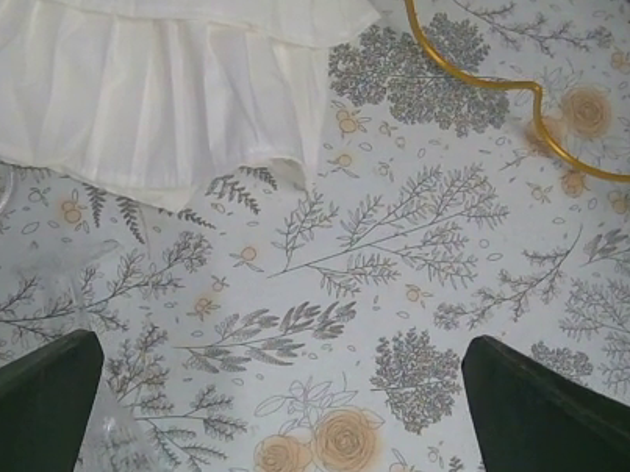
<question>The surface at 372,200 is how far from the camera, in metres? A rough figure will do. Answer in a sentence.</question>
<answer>That's 0.40m.</answer>
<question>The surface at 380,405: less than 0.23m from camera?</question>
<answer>no</answer>
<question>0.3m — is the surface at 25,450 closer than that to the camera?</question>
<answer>yes</answer>
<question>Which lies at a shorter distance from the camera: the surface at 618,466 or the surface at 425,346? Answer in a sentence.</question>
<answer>The surface at 618,466 is nearer.</answer>
